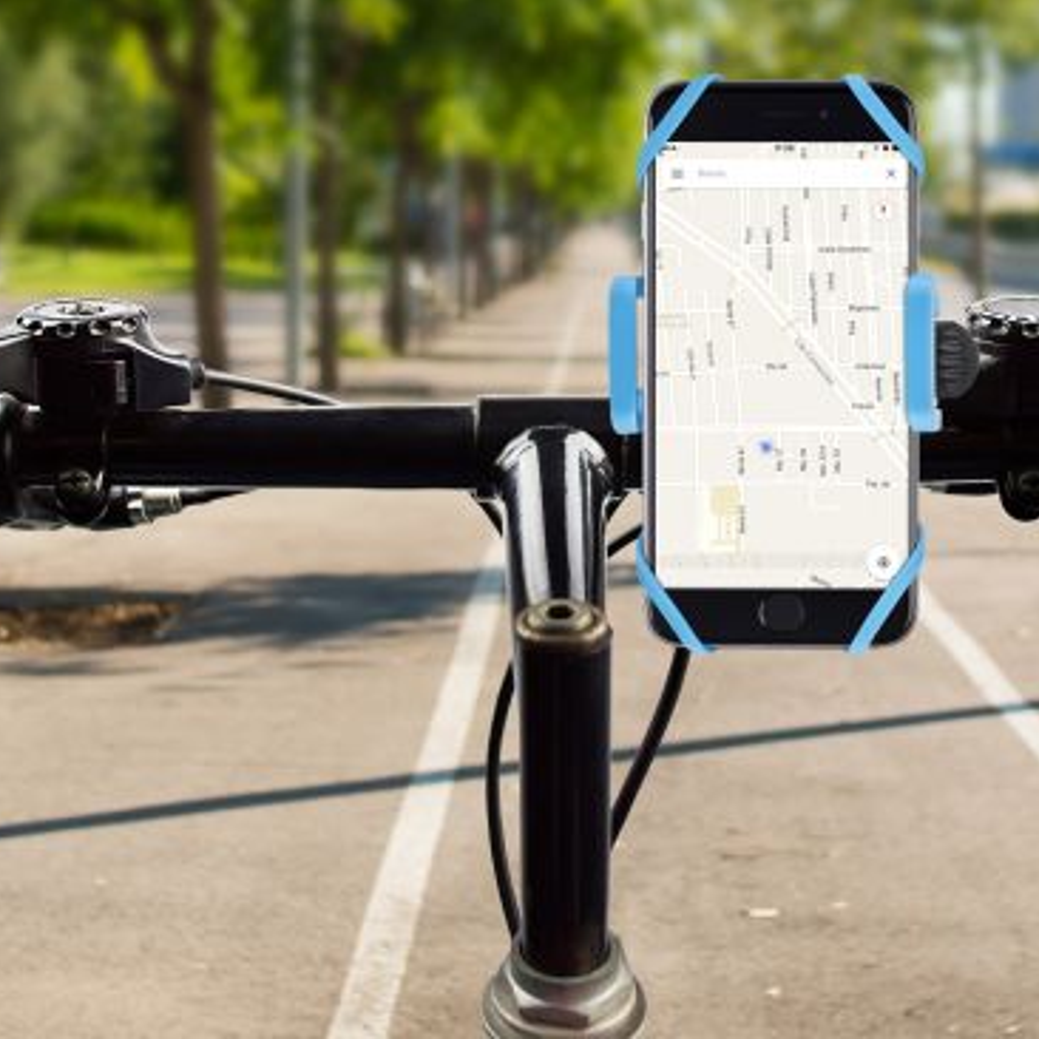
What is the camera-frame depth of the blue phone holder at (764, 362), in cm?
124.9
